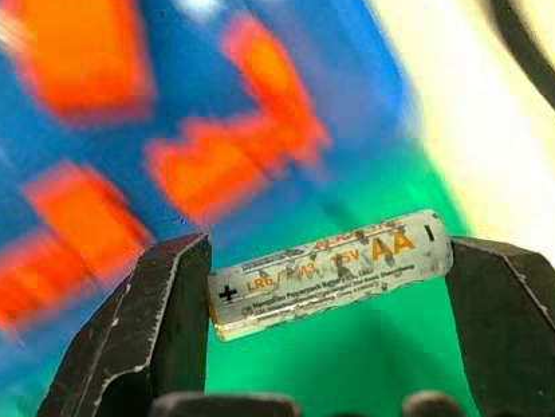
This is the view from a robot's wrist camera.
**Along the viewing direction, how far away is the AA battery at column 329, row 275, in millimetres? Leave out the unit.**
98

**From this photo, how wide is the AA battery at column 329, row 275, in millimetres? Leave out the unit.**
13

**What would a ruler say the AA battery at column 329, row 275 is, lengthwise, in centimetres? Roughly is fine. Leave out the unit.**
5

